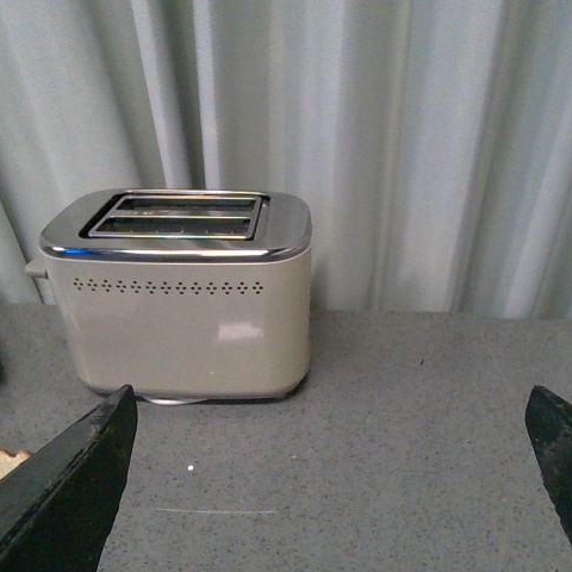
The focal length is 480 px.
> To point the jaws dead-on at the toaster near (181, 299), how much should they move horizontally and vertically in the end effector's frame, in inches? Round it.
left by 4 in and down by 6 in
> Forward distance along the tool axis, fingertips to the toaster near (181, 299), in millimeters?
286 mm
